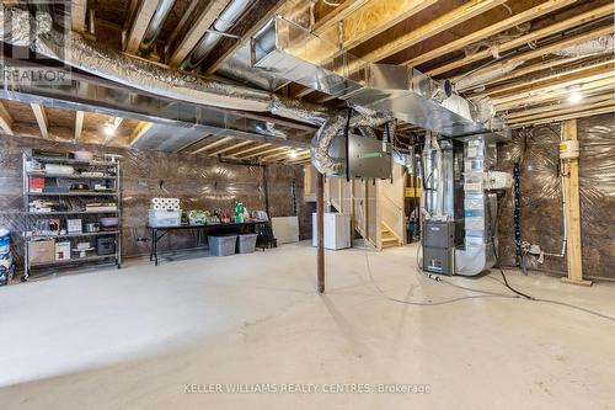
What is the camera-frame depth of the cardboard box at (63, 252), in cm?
460.7
